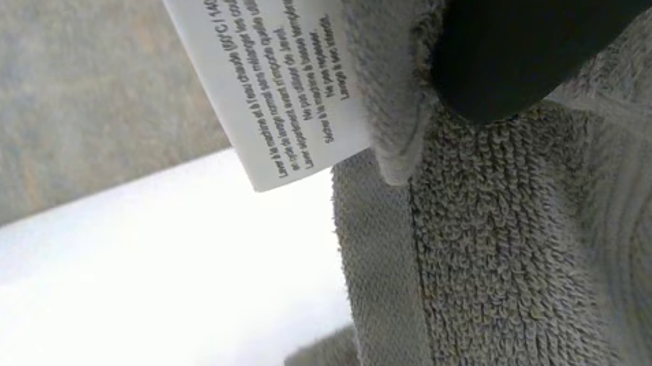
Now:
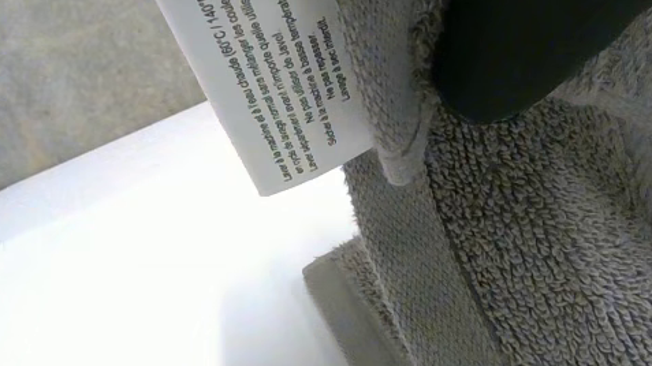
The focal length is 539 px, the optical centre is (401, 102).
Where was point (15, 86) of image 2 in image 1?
[24, 129]
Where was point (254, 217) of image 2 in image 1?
[242, 292]
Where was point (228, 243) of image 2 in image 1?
[214, 317]
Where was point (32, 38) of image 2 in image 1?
[46, 84]
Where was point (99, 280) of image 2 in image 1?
[84, 342]
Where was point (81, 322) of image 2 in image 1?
out of view
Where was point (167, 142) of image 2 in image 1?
[164, 197]
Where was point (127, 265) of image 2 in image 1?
[113, 329]
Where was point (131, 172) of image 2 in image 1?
[126, 226]
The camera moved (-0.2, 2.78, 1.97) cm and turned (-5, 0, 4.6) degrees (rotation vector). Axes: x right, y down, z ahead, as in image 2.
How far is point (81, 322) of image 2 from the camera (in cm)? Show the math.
In image 1: out of view, so can't triangulate
Estimated depth ≈ 29.5 cm
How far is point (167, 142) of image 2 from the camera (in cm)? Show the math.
In image 1: (164, 197)
Lens distortion: small
With the camera's turn undone = (164, 197) rotated by (5, 0, -4.6) degrees = (173, 168)
Disparity in y = 168 - 142 = 26 px
Pixels from centre = 168 - 102 = 66 px
Depth = (focal length × move down - pixels from centre × move ahead) / disparity = (539 × 2.78 - 66 × 1.97) / 26 = (1498.42 - 130.02) / 26 = 1368.4 / 26 = 52.6 cm
